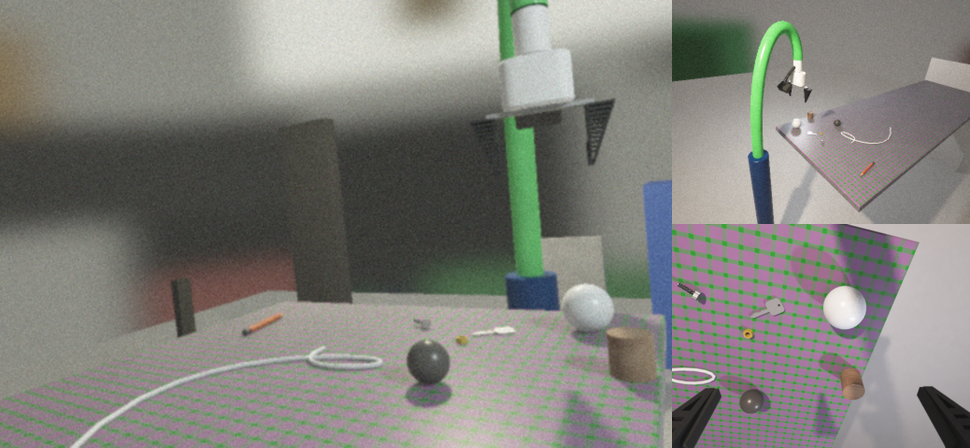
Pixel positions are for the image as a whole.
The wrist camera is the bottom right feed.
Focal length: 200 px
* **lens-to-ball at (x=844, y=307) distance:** 9.3 inches
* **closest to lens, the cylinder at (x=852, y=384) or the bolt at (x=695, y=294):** the bolt
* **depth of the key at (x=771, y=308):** 11.4 inches
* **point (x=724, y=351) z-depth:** 13.1 inches
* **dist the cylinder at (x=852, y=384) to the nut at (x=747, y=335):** 7.3 inches
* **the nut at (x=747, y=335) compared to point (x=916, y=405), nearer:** the nut at (x=747, y=335)
